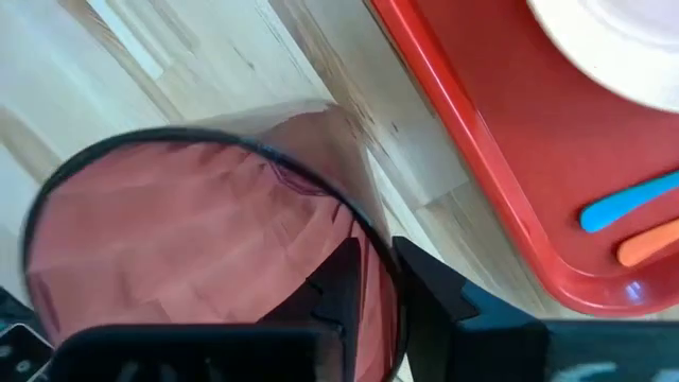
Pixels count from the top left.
Toward the blue handle at pixel (609, 208), the tray at pixel (559, 142) must move in the image in this vertical direction: down.
The correct sideways move for the gripper to avoid the blue handle at pixel (609, 208) is to the left.
In image coordinates, the tray at pixel (559, 142) lies on the following side of the gripper: right.
